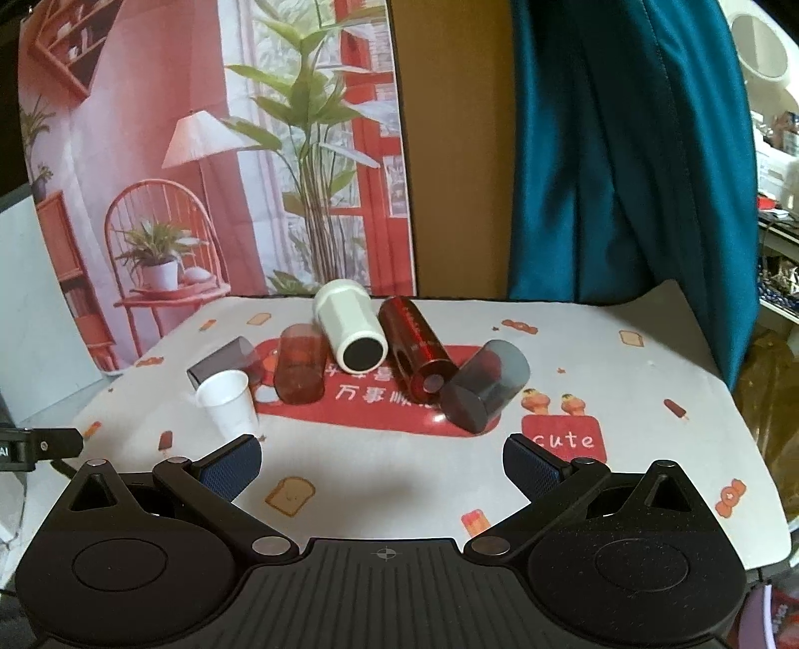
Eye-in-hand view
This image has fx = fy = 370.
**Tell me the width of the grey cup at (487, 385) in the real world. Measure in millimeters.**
65

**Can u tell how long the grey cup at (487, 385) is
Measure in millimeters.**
112

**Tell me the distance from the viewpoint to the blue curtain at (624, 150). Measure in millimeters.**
381

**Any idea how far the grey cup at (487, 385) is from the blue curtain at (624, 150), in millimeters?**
380

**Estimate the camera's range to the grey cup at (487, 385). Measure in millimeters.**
376

